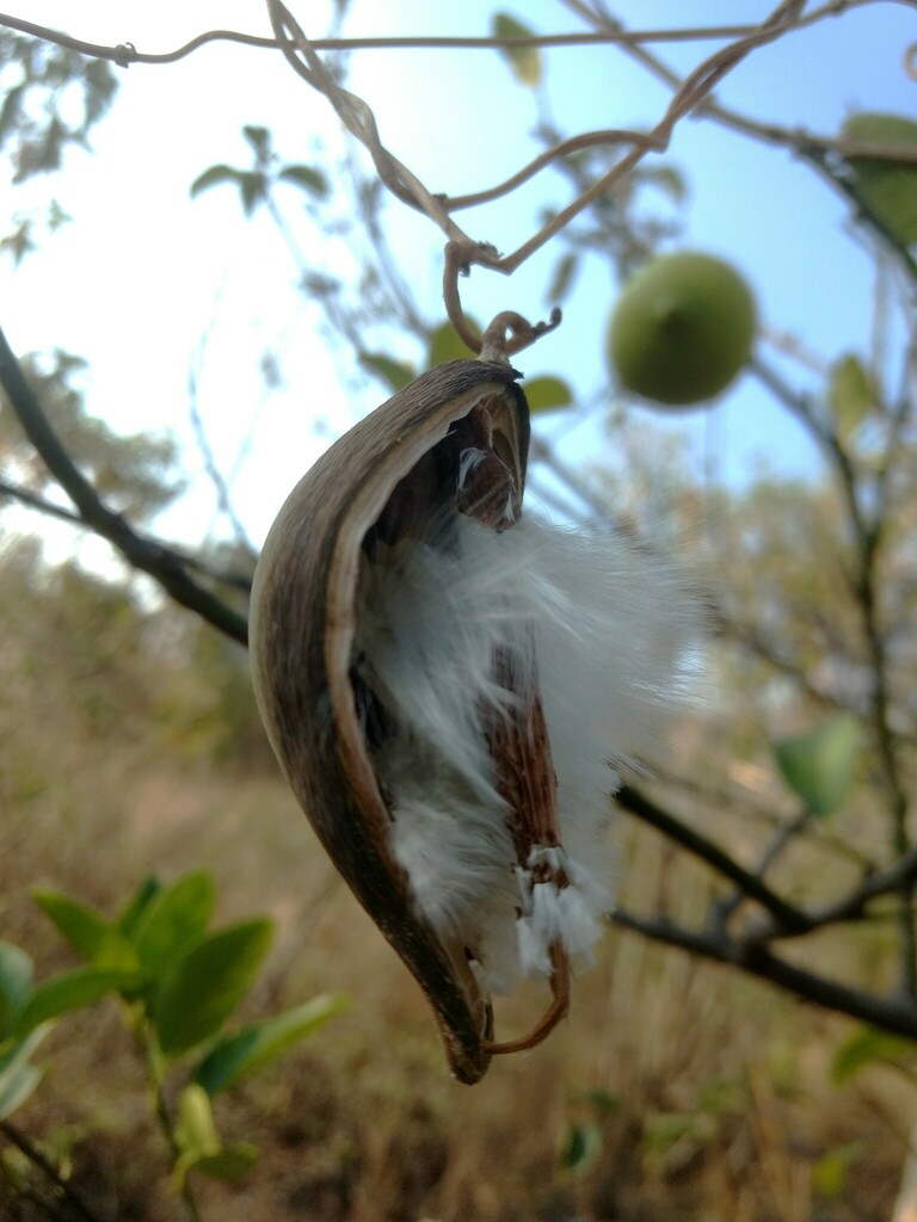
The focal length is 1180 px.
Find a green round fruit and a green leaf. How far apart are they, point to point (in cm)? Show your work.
Green round fruit: at (681, 328), depth ~ 28.8 cm
Green leaf: at (264, 1041), depth ~ 27.5 cm
Gap across the image ~ 19.7 cm
Depth gap = 28.8 - 27.5 = 1.3 cm
Straight-line distance = sqrt(gap across the image**2 + depth gap**2) = sqrt(19.7**2 + 1.3**2) = 19.7 cm
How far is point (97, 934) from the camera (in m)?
0.274
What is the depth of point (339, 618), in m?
0.148
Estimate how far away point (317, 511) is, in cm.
15.3
